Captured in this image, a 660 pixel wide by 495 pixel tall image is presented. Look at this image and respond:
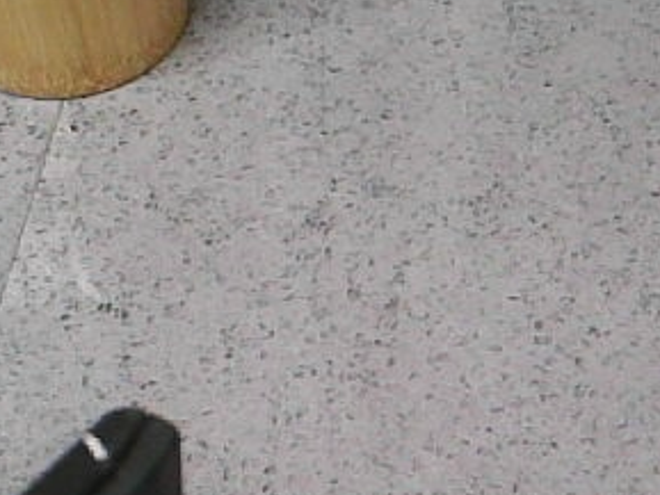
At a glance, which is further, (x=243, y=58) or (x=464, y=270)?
(x=243, y=58)

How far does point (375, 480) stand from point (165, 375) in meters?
0.063

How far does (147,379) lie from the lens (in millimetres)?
308

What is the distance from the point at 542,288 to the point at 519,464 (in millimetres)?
54

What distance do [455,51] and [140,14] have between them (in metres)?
0.103

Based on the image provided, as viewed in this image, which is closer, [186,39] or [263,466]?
[263,466]

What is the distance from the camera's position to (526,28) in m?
0.376

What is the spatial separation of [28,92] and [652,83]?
200 mm

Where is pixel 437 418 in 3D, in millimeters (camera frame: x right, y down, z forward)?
(29, 45, 300)

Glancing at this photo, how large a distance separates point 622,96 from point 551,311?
3.37 inches

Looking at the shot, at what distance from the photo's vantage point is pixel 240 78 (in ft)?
1.198

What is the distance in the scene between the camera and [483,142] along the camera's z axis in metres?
0.350

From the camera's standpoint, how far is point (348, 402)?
0.995ft

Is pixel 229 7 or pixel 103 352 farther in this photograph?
pixel 229 7

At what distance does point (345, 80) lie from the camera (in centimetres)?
36.4

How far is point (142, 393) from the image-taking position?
30.6cm

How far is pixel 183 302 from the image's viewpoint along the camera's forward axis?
0.321m

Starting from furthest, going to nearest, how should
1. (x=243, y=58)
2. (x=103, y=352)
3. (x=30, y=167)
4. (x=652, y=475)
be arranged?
(x=243, y=58)
(x=30, y=167)
(x=103, y=352)
(x=652, y=475)

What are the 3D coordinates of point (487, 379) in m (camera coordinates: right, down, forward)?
(0.043, 0.036, 0.306)

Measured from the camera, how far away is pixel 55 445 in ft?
0.981

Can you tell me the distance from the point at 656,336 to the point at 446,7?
13.8 centimetres

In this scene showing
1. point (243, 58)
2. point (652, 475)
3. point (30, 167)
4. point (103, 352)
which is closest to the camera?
point (652, 475)

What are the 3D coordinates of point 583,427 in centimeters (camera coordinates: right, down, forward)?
(6.7, 4.8, 29.7)
